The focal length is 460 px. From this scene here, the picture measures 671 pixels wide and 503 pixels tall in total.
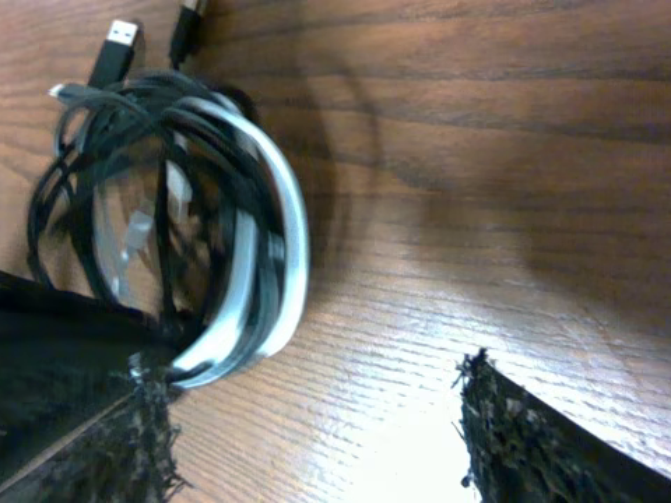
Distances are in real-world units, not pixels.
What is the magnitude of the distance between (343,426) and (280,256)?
69 millimetres

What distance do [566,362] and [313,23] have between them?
13.8cm

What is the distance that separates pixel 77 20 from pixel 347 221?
215mm

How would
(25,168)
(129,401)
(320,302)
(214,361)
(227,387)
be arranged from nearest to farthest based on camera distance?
(129,401), (214,361), (320,302), (227,387), (25,168)

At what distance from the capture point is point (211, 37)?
0.628 ft

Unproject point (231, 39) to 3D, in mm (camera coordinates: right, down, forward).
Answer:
(-44, -88, 186)

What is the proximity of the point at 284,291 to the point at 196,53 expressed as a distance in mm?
125

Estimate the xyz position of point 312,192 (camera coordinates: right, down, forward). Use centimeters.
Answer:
(-0.9, -2.2, 16.6)

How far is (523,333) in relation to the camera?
130 millimetres

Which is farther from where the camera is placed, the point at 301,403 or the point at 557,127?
the point at 301,403

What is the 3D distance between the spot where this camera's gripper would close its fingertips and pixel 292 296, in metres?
0.05

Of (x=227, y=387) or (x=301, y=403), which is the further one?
(x=227, y=387)

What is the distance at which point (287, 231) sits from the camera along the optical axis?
13.6cm

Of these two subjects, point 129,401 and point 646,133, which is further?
point 646,133

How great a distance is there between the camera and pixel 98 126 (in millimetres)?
169

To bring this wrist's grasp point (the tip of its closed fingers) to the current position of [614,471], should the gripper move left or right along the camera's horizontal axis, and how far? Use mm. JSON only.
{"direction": "right", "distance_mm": 43}

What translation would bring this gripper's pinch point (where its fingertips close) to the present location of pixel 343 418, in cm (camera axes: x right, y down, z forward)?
(1.0, 2.5, 6.7)

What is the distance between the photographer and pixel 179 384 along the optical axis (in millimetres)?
143

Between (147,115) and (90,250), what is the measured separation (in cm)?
6.7

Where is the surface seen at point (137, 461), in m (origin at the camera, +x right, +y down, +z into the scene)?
(-0.037, 0.040, 0.083)

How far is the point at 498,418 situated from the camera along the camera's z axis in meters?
0.08

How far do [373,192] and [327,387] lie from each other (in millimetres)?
72

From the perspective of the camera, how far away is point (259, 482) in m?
0.18

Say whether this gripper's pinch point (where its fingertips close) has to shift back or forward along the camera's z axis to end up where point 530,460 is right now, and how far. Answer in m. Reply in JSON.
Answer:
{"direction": "back", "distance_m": 0.026}

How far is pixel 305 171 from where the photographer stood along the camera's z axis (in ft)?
0.55

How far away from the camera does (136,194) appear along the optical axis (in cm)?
21.9

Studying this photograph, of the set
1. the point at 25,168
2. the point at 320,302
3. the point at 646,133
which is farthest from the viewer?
the point at 25,168
